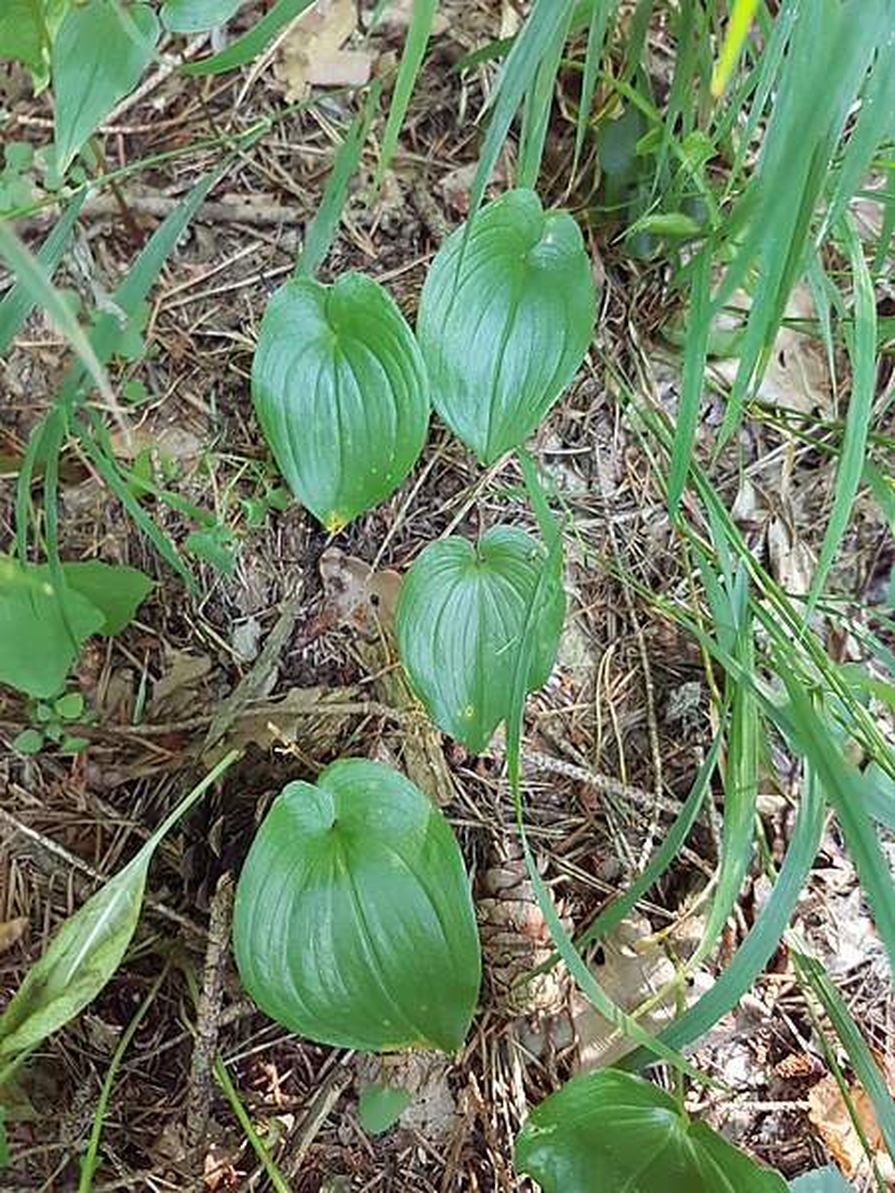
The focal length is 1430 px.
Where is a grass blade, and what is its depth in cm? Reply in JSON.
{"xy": [858, 408], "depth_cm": 27.9}
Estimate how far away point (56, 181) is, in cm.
35.4
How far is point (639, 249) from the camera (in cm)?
36.7
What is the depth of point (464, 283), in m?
0.308
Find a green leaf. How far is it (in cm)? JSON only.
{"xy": [358, 915], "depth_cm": 27.9}
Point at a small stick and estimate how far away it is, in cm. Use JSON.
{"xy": [207, 1022], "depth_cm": 29.8}
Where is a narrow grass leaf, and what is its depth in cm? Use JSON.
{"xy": [530, 857], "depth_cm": 26.4}
